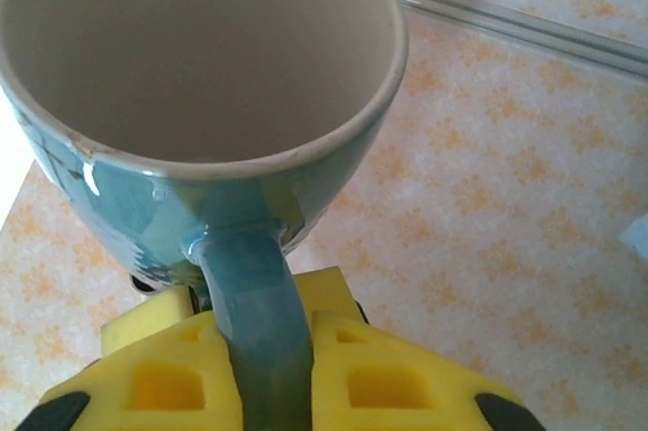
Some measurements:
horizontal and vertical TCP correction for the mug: Left by 0.02 m, then up by 0.03 m
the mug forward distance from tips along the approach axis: 0.08 m
